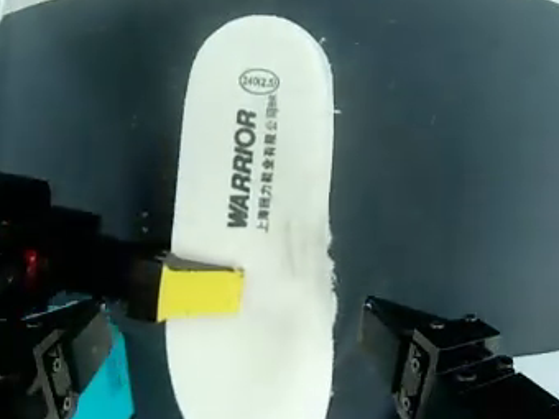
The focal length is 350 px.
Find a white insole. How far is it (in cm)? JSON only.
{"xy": [250, 372], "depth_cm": 15.4}
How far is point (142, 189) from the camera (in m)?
0.33
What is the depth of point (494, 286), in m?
0.25
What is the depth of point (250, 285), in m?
0.15
